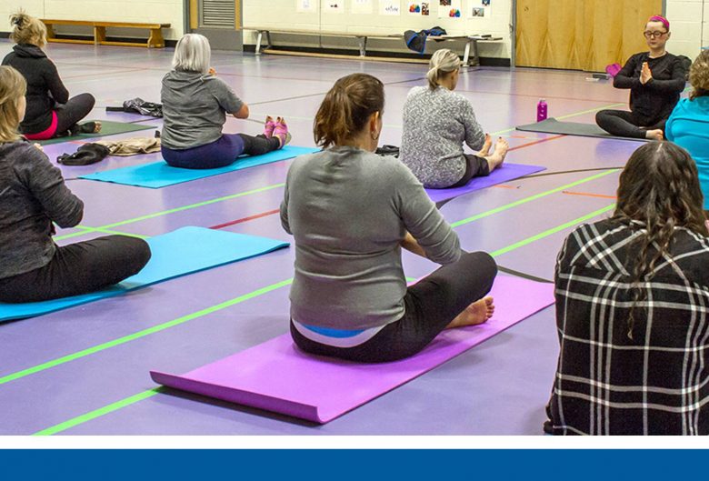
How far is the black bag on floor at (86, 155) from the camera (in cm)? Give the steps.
Edge pixels: (58, 163), (107, 147)
Real span ≈ 37.7 cm
Apparent span = sqrt((107 - 58)^2 + (163 - 147)^2) = 52 px
Focal length ≈ 1060 px
Distance from the camera = focal length * real span / apparent span = 1060 * 37.7 / 52 = 768.5 cm
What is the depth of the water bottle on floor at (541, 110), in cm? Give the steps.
Edge pixels: (541, 99), (541, 121)
Real span ≈ 19.7 cm
Apparent span = 121 - 99 = 22 px
Distance from the camera = focal length * real span / apparent span = 1060 * 19.7 / 22 = 949.2 cm
